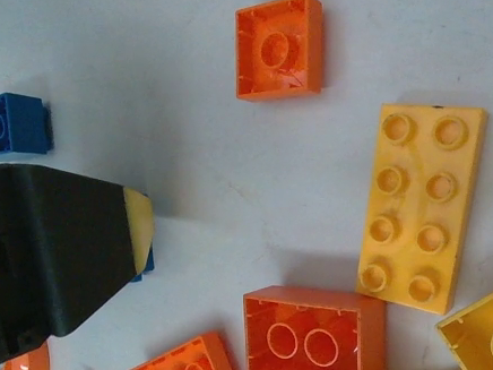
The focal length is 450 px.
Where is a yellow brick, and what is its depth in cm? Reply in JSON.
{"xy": [427, 145], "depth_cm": 13.6}
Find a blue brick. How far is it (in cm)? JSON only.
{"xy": [8, 122], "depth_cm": 23.7}
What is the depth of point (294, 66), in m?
0.159
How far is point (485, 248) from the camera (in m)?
0.139
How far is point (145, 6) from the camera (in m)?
0.205
